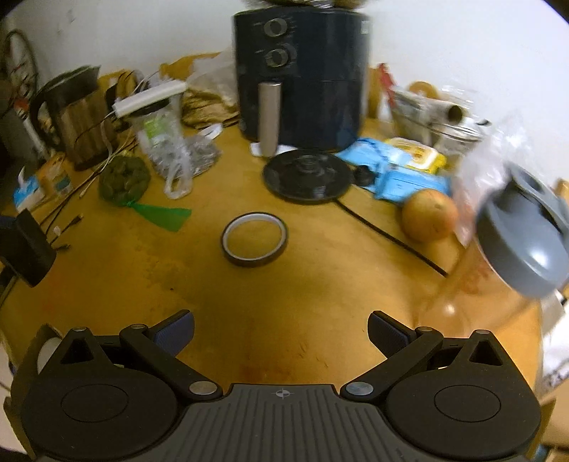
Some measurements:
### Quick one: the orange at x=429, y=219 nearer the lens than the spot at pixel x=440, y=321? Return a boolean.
false

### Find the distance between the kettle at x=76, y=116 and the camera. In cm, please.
43.8 centimetres

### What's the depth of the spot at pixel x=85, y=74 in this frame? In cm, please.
39.0 centimetres

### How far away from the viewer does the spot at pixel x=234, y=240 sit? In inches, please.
13.7 inches

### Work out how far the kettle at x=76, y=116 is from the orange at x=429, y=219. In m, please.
0.750 metres

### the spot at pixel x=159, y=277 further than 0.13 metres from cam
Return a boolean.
true

